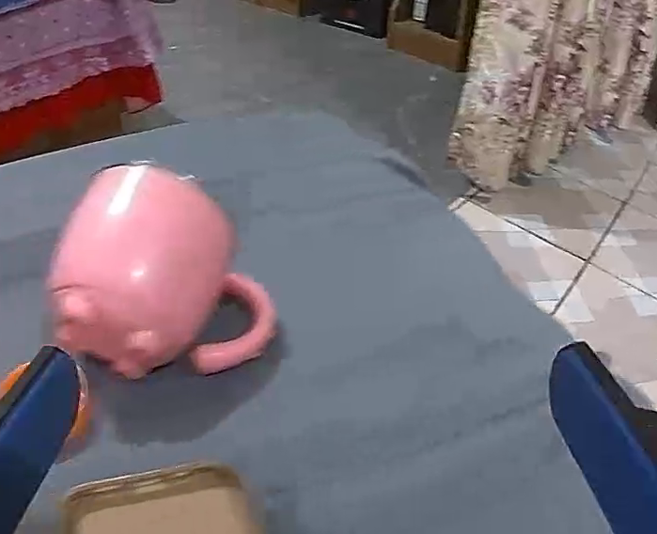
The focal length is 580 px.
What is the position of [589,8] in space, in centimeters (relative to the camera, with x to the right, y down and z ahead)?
(56.7, -53.3, 106.3)

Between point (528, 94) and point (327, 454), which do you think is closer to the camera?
point (327, 454)

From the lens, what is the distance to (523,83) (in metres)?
1.039

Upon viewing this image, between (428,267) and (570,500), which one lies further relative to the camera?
(428,267)

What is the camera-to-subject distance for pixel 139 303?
218mm

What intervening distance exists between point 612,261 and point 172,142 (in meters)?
1.026

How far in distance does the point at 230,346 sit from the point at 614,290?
1.007m

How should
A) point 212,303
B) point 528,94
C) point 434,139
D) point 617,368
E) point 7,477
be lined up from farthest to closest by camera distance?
point 434,139 → point 528,94 → point 617,368 → point 212,303 → point 7,477

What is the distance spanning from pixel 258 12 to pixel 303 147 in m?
2.052

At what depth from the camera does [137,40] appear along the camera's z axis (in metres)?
1.098

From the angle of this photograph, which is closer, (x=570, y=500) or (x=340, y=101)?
(x=570, y=500)

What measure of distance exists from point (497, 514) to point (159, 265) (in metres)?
0.167

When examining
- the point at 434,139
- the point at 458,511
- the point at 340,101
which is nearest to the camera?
the point at 458,511

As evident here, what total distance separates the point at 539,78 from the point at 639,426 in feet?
3.777

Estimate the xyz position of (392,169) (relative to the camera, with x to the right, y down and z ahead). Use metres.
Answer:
(0.043, -0.065, 0.384)

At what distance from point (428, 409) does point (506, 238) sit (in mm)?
974

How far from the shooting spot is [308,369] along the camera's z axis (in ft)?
0.856

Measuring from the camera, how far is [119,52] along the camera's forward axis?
1.096m

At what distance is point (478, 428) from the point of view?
24.0 cm

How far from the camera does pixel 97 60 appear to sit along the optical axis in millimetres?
1077

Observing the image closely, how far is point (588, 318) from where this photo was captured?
99.5 centimetres

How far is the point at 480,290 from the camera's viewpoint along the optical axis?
1.009ft

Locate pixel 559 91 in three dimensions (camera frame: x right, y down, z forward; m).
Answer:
(0.501, -0.364, 1.139)
